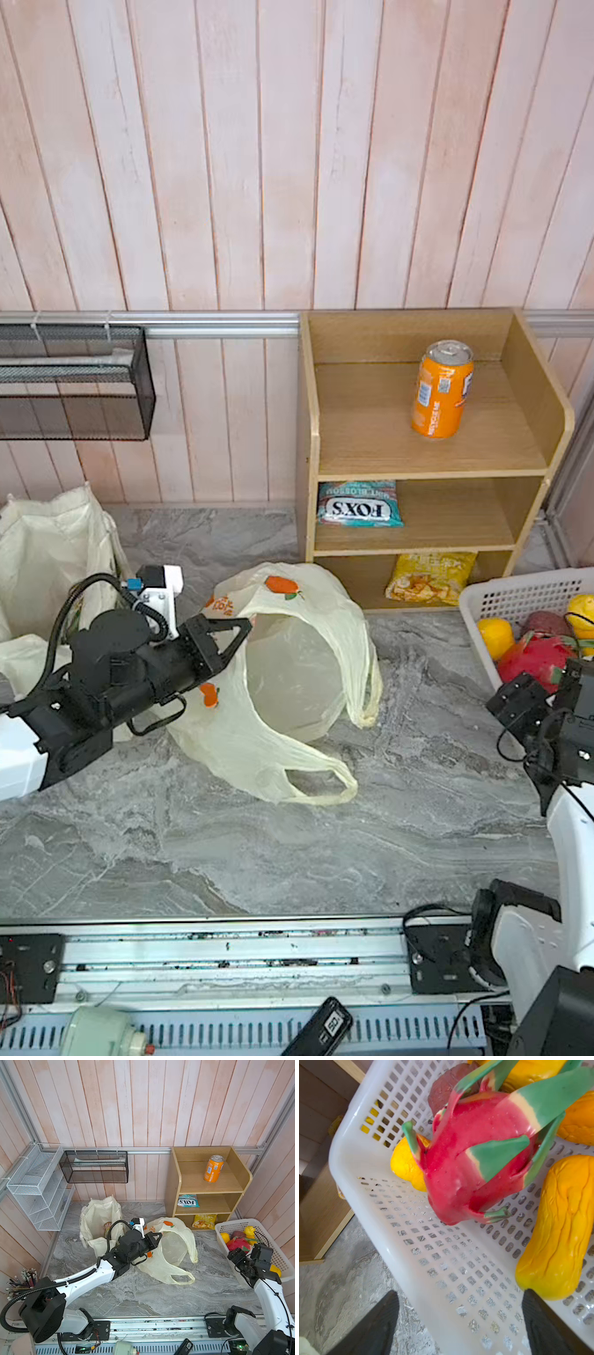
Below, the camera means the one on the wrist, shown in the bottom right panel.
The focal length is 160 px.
end effector tip to the white perforated plastic basket located at (337, 1162) distance: 19 cm
the red-and-green toy dragon fruit located at (473, 1162) separation from fingertips: 7 cm
